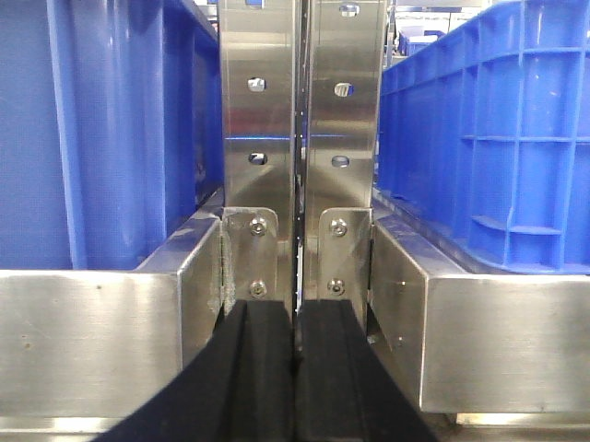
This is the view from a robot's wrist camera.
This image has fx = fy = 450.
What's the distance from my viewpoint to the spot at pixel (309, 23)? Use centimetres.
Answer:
About 28.4 cm
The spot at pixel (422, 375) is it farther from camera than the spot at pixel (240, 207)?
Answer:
No
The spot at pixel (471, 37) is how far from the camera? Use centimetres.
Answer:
About 31.8 cm
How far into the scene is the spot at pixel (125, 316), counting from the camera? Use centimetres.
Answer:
About 20.9 cm
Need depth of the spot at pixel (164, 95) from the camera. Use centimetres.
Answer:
About 31.1 cm
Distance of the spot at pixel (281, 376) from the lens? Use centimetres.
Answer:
About 8.6 cm
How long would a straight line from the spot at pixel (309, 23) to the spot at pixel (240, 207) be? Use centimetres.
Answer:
About 12.9 cm
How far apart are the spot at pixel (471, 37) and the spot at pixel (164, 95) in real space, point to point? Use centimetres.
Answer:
About 21.5 cm
